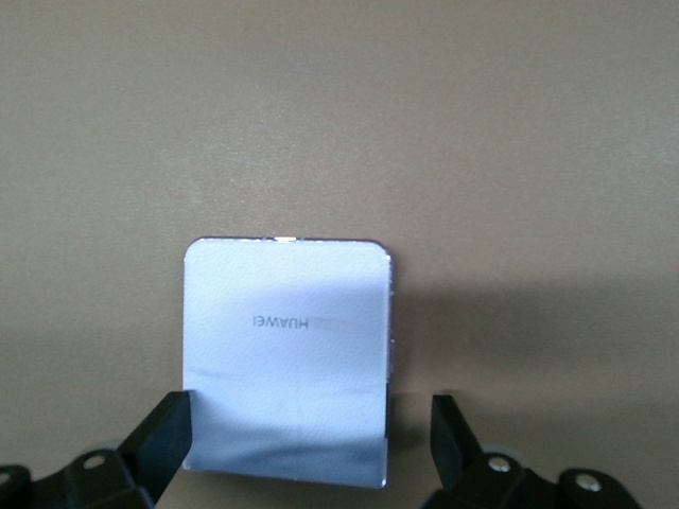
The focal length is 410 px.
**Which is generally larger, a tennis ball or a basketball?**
A basketball is generally larger than a tennis ball.

**Give me the range from the camera to the surface at (518,426). In centimeters, please. Just the number.**
15

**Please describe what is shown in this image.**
A pale, flat device with rounded corners and an upside-down HUAWEI logo lies on a plain beige-grey surface between two dark gripper fingers.

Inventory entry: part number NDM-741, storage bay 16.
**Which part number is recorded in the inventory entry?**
The recorded part number is NDM-741.

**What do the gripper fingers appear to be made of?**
They appear to be made of rigid plastic.

**Between the phone at pixel (286,349) and the surface at (558,491), what's closest to the camera?**
surface at (558,491)

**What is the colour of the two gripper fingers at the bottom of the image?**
Black

